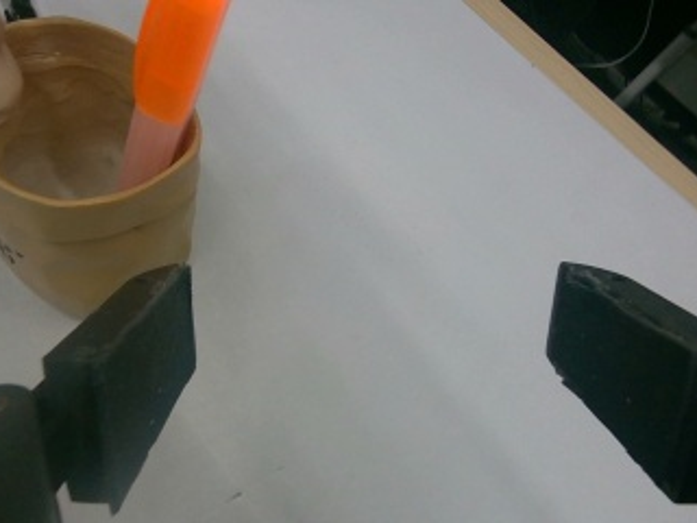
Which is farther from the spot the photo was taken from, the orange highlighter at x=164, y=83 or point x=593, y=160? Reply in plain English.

When the orange highlighter at x=164, y=83 and point x=593, y=160 are compared by camera distance, the farther is point x=593, y=160.

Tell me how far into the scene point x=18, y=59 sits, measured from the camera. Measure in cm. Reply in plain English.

The estimated depth of point x=18, y=59 from the camera is 14.7 cm.

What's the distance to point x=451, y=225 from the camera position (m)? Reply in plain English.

The z-distance from the camera to point x=451, y=225 is 0.275 m.

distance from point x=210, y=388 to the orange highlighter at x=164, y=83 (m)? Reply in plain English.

Measured point to point, point x=210, y=388 and the orange highlighter at x=164, y=83 are 0.115 m apart.

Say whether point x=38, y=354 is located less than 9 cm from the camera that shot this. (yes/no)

no

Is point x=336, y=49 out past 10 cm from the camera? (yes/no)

yes

